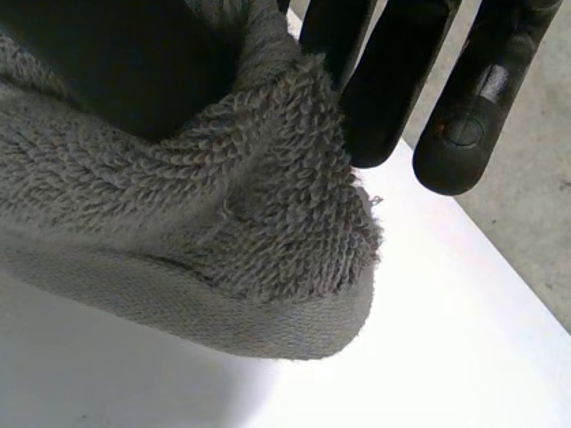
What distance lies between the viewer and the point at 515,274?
0.616 meters

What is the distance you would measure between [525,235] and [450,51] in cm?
23.1

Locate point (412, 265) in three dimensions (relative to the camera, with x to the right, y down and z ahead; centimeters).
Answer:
(10.4, 4.2, 44.6)

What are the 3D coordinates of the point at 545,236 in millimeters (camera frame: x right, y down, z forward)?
(299, 25, 617)

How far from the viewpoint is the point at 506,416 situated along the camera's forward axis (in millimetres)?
360

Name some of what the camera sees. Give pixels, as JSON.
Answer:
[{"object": "towel", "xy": [153, 226]}]

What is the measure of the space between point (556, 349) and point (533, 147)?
0.714 ft

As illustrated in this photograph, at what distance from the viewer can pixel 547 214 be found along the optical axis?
2.005 ft

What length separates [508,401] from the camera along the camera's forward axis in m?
0.376

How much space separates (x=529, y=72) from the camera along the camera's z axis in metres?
0.583

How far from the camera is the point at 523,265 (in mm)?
636

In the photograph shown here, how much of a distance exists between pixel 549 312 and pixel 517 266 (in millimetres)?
61

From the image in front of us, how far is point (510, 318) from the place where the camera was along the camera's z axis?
1.710 ft

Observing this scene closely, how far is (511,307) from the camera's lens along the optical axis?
1.787 ft
